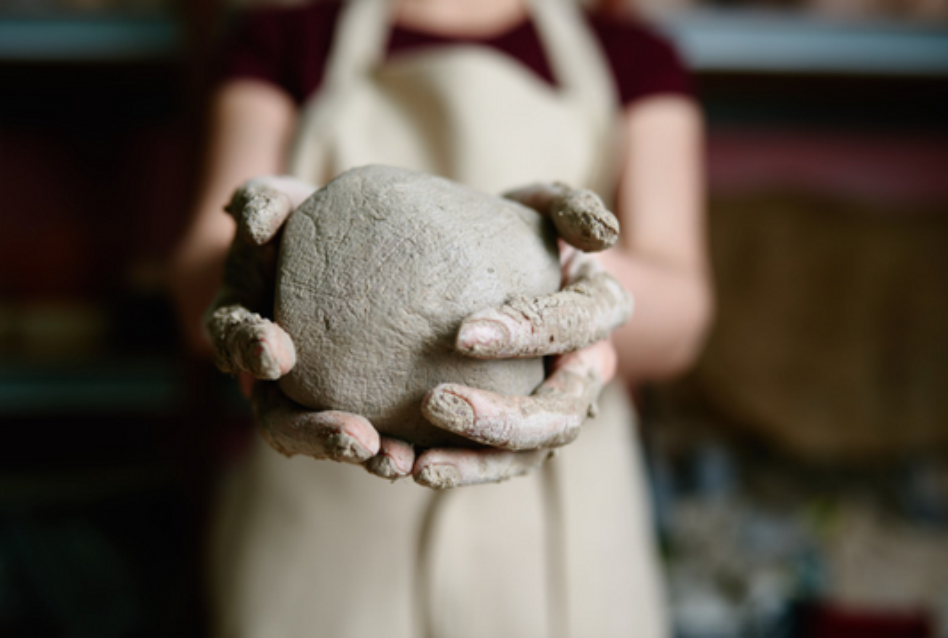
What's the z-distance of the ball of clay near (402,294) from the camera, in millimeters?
462 mm.

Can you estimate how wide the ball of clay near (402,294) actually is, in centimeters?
13.2 cm.

